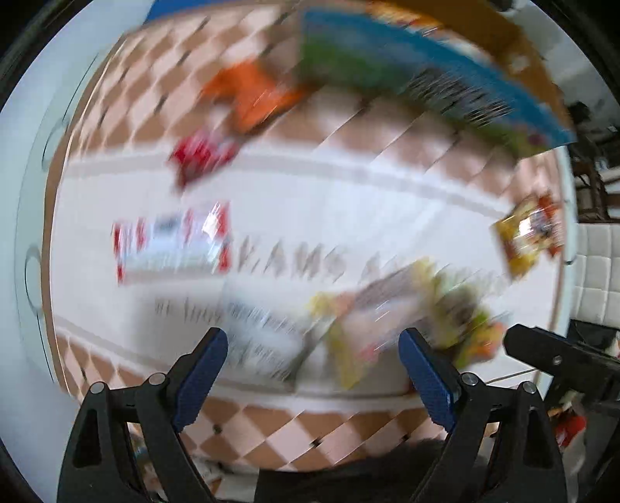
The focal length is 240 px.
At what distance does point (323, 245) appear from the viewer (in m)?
0.212

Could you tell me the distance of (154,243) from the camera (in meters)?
0.202

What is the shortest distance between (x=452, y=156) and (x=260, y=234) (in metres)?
0.226

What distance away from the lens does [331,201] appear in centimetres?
21.2

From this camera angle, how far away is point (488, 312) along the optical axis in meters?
0.224

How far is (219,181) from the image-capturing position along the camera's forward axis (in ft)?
0.665

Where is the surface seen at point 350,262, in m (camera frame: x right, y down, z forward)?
(0.035, 0.001, 0.214)

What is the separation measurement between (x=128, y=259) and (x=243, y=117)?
191mm

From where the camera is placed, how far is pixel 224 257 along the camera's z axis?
0.678 feet

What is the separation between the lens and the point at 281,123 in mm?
204

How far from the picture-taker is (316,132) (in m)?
0.207

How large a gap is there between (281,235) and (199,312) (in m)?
0.108

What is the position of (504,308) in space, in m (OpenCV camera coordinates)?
(0.247, 0.060, 0.227)

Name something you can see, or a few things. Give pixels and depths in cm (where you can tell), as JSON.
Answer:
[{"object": "cardboard box", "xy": [446, 70]}, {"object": "checked tablecloth", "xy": [349, 201], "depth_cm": 21.3}]

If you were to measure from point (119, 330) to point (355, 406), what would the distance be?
28.3cm
